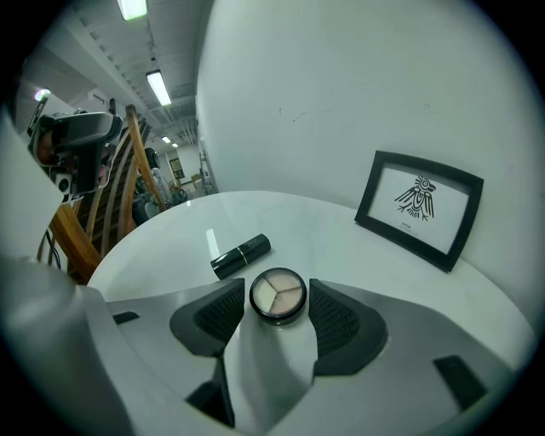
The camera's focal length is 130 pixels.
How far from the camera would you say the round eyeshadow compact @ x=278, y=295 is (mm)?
109mm
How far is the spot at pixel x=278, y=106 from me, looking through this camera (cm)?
28.9cm
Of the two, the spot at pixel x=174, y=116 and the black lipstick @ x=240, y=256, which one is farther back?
the spot at pixel x=174, y=116
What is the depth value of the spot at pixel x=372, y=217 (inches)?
6.2in
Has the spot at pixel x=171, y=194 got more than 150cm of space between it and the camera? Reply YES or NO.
YES
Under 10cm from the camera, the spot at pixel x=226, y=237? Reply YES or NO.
NO
